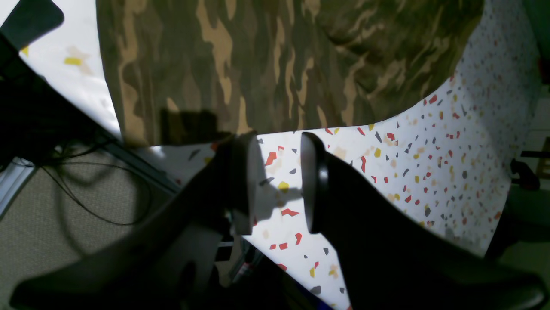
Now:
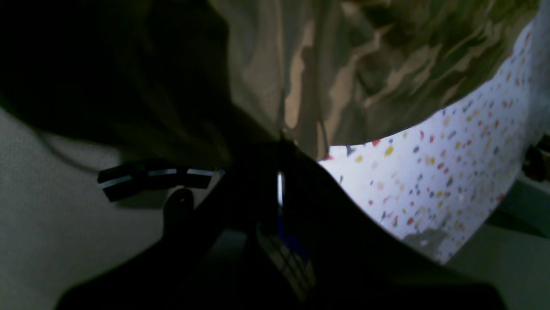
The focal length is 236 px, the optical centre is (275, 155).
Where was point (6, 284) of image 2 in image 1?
out of view
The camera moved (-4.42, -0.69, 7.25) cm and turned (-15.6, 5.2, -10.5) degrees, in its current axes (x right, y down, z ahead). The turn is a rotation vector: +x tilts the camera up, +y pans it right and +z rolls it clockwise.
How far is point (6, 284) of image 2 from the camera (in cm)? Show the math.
Match in image 1: out of view, so can't triangulate
Estimated depth ~ 11.7 cm
